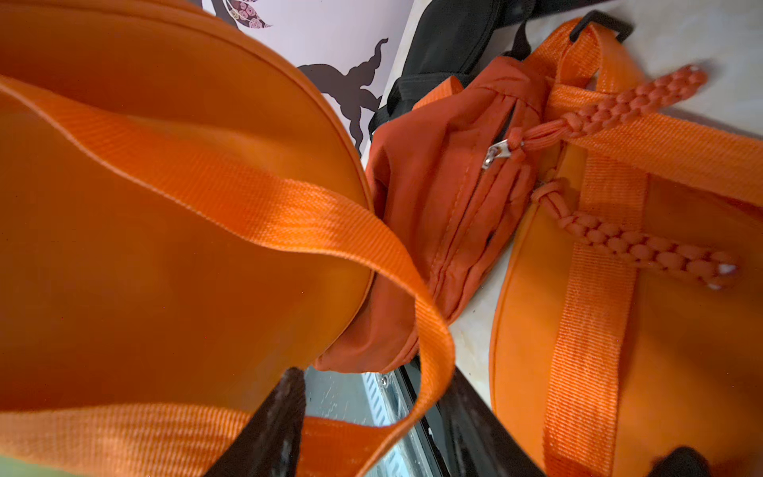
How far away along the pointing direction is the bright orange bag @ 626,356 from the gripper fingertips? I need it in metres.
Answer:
0.022
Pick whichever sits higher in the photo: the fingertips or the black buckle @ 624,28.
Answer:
The black buckle @ 624,28.
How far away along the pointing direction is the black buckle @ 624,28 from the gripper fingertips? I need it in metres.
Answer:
0.127
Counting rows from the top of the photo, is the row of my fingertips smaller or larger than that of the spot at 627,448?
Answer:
Smaller.
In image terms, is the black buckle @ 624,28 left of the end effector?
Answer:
No.
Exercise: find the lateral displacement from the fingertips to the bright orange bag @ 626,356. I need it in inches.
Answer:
4.5 to the right
